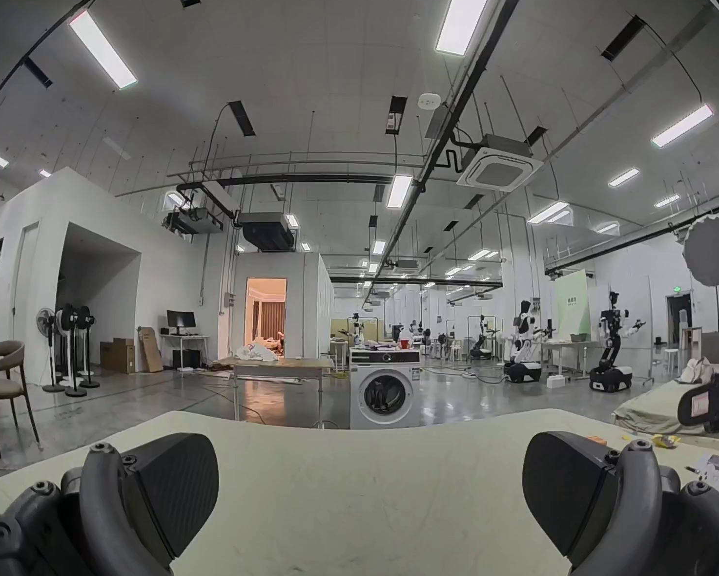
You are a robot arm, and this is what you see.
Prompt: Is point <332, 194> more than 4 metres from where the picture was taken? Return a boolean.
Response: True

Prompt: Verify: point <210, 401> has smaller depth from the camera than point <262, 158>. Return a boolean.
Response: True

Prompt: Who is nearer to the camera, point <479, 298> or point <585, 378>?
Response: Point <585, 378> is nearer the lens.

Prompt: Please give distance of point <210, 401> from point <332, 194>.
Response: About 7.10 metres.

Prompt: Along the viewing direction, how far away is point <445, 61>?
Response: The depth is 3.56 metres.

